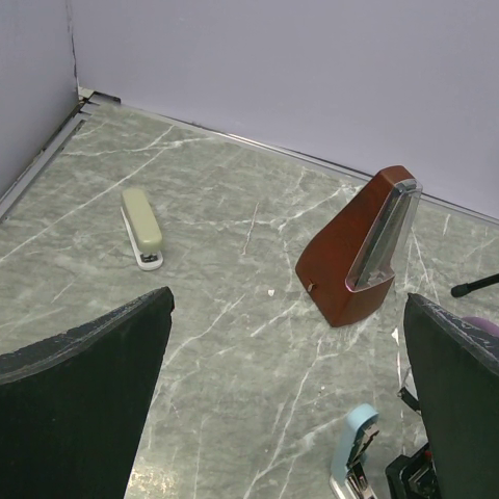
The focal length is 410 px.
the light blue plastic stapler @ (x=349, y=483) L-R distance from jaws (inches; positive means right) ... 2.0
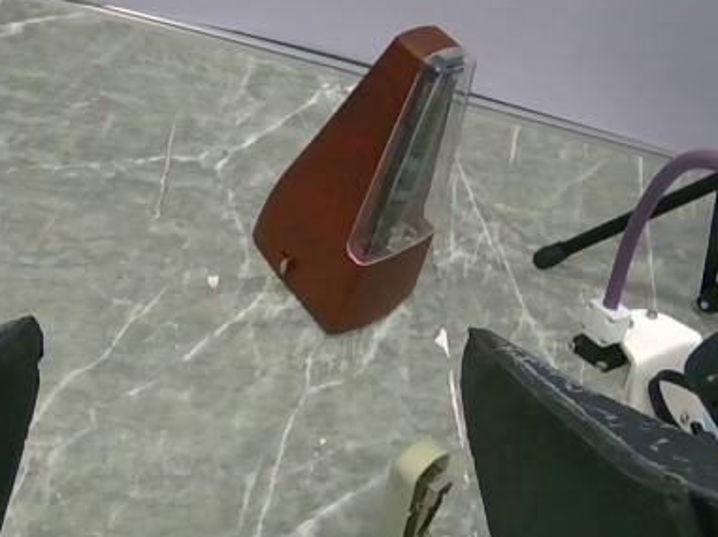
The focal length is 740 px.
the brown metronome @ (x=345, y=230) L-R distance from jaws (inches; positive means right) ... 1.8
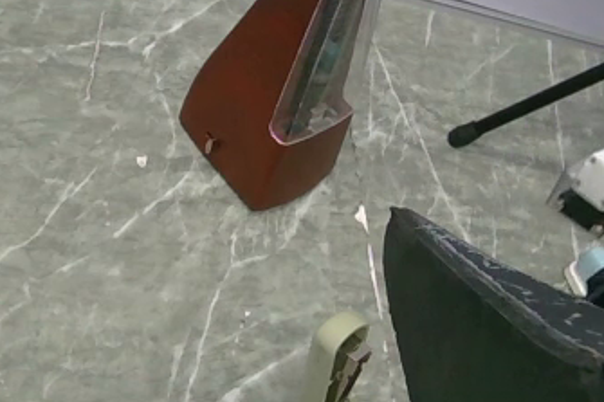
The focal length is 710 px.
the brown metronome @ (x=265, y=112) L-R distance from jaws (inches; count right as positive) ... 1.6
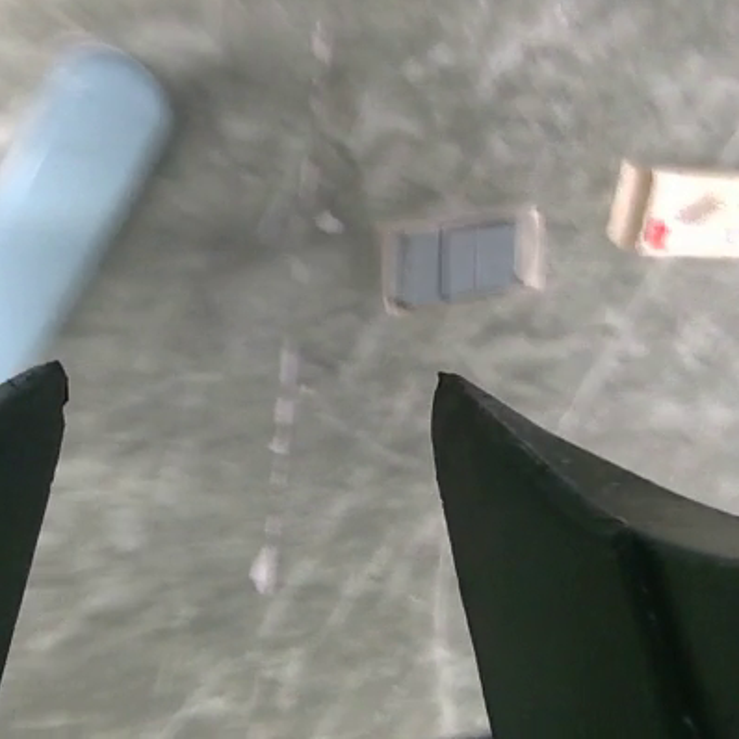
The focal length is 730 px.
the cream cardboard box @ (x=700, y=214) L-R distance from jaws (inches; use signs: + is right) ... 6.4
